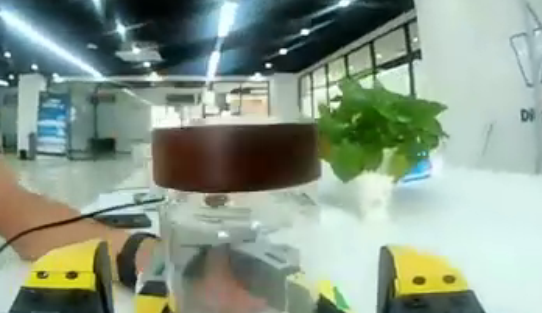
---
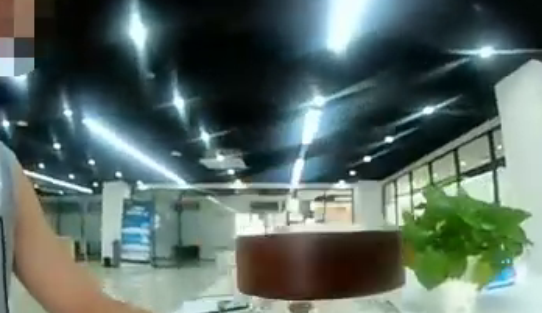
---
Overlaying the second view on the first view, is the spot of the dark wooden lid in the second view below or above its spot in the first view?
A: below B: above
A
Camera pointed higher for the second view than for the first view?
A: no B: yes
B
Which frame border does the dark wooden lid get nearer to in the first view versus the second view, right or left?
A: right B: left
B
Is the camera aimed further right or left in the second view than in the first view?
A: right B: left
B
